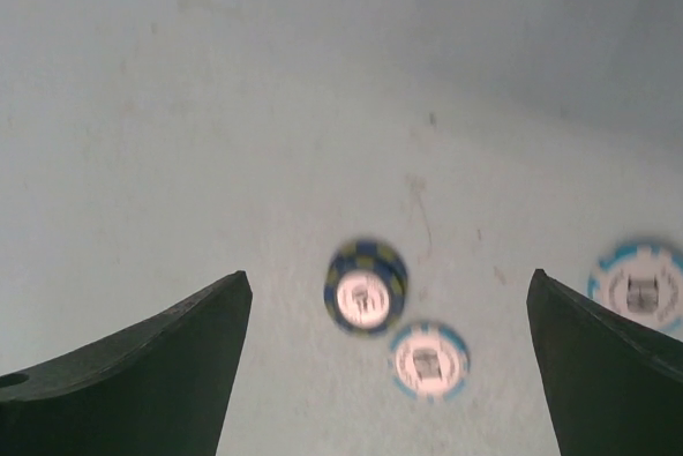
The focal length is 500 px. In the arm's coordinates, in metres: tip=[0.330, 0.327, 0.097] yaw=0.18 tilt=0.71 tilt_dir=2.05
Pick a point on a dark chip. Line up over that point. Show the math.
Dark chip: pixel (366, 288)
Where the gripper would land: (432, 227)
Gap right in the image ≈ -0.030 m
Gap up in the image ≈ -0.029 m
Image right, in the arm's axes = (cos(yaw), sin(yaw)) = (cos(0.18), sin(0.18)) = (0.984, 0.179)
Image up, in the arm's axes = (-sin(yaw), cos(yaw)) = (-0.179, 0.984)
Move = gap right × image right + gap up × image up = -0.030 × (0.984, 0.179) + (-0.029) × (-0.179, 0.984) = (-0.024, -0.034) m
New position = tip + move = (0.330, 0.327) + (-0.024, -0.034) = (0.306, 0.293) m
Distance to move = √((-0.024)² + (-0.034)²) = 0.042 m
Lined up before moving (within 0.02 m)? 0.042 ≥ 0.02, so no
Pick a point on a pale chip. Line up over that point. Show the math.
Pale chip: pixel (430, 359)
Where the gripper would land: (432, 227)
Gap right in the image ≈ 0.001 m
Gap up in the image ≈ -0.066 m
Image right, in the arm's axes = (cos(yaw), sin(yaw)) = (cos(0.18), sin(0.18)) = (0.984, 0.179)
Image up, in the arm's axes = (-sin(yaw), cos(yaw)) = (-0.179, 0.984)
Move = gap right × image right + gap up × image up = 0.001 × (0.984, 0.179) + (-0.066) × (-0.179, 0.984) = (0.013, -0.065) m
New position = tip + move = (0.330, 0.327) + (0.013, -0.065) = (0.343, 0.262) m
Distance to move = √(0.013² + (-0.065)²) = 0.066 m
Lined up before moving (within 0.02 m)? 0.066 ≥ 0.02, so no
